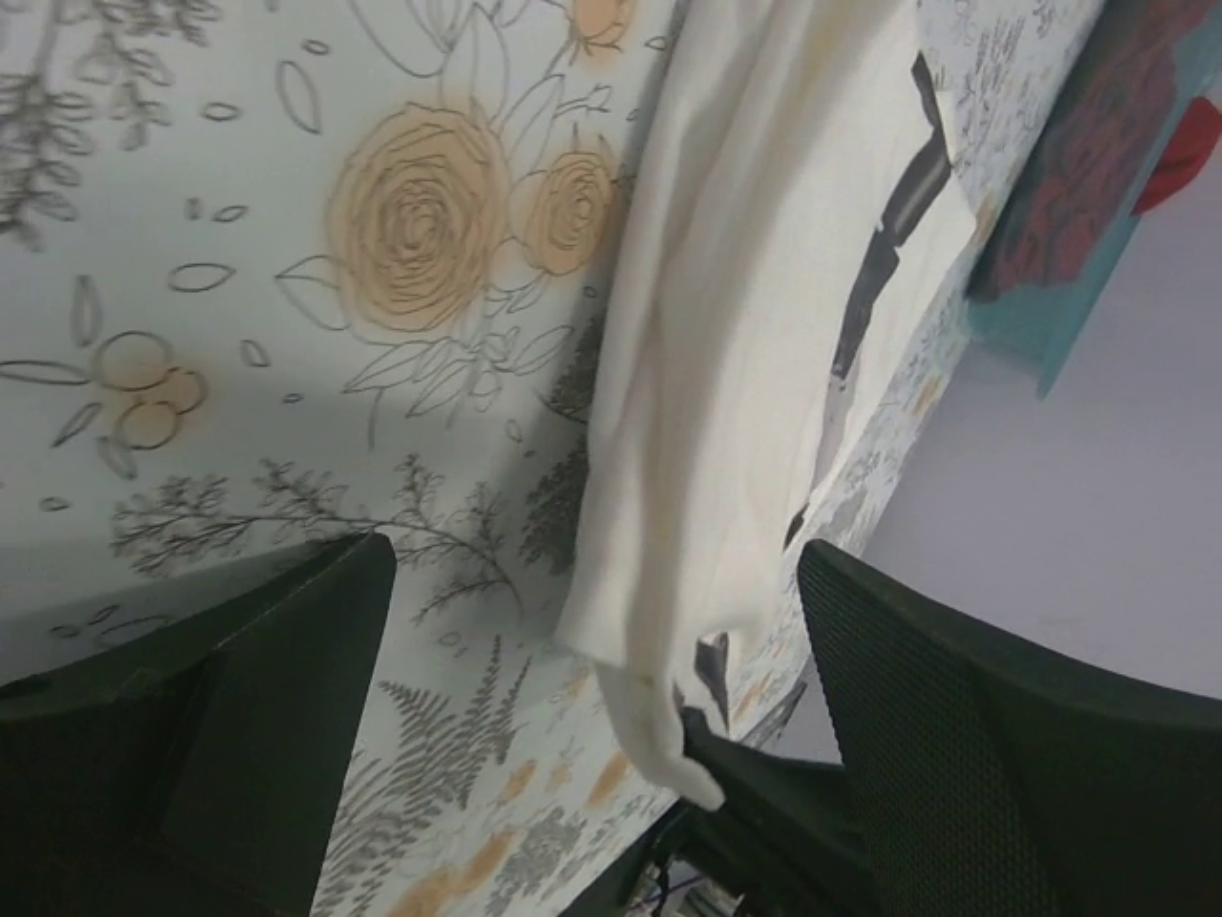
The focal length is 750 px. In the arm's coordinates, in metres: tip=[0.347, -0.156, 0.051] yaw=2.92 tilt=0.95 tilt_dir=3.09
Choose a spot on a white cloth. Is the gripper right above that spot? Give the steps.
White cloth: pixel (791, 123)
Where the gripper would land: (453, 478)
Error right in the picture ≈ 0.087 m
Error up in the picture ≈ 0.059 m
Picture right, in the arm's axes = (cos(yaw), sin(yaw)) = (cos(2.92), sin(2.92)) = (-0.976, 0.220)
Picture up, in the arm's axes = (-sin(yaw), cos(yaw)) = (-0.220, -0.976)
Move = error right × picture right + error up × picture up = 0.087 × (-0.976, 0.220) + 0.059 × (-0.220, -0.976) = (-0.098, -0.038) m
Goal = tip + move = (0.347, -0.156) + (-0.098, -0.038) = (0.249, -0.194) m
Distance to move = √((-0.098)² + (-0.038)²) = 0.105 m
Lined up (within 0.02 m)? 0.105 ≥ 0.02, so no
